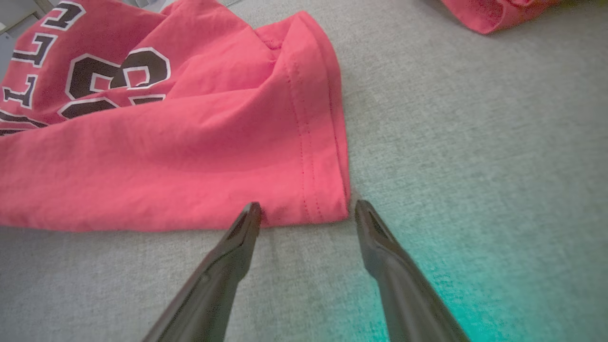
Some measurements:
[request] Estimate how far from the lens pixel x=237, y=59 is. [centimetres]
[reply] 14.8 cm.
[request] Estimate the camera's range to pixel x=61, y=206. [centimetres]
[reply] 12.9 cm.
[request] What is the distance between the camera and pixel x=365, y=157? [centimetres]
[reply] 11.1 cm.
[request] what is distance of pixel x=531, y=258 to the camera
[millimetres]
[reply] 80 mm.
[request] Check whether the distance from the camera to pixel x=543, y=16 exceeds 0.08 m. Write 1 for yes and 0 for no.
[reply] 1
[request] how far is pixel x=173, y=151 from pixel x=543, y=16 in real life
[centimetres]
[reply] 22.0 cm.
